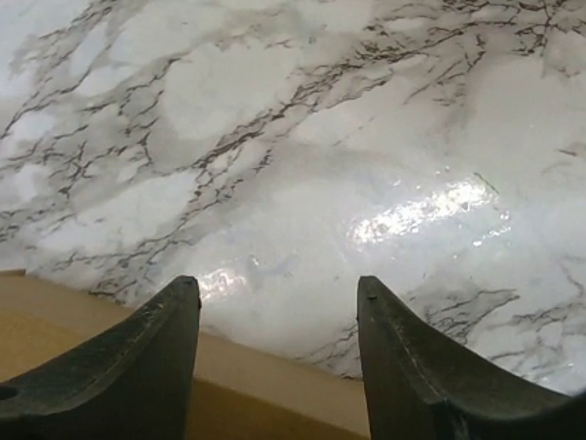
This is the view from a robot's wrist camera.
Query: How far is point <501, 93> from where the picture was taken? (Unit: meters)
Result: 0.242 m
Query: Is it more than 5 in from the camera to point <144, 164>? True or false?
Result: True
